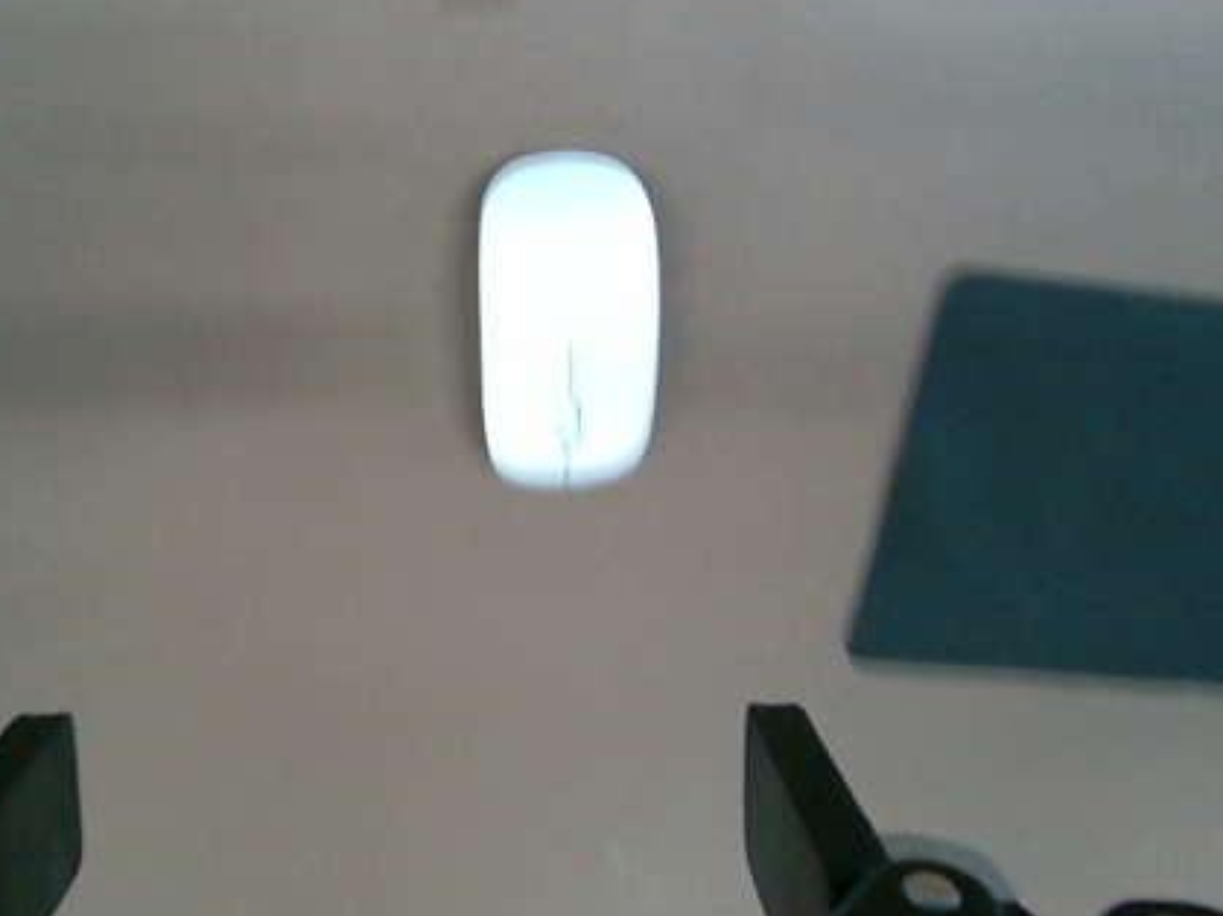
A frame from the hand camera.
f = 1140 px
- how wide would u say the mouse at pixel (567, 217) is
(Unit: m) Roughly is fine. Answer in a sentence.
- To fit around the mouse at pixel (567, 217), the fingers should spread 0.06 meters.
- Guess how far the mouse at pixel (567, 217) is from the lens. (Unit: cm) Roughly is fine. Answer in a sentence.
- The depth of the mouse at pixel (567, 217) is 36 centimeters.
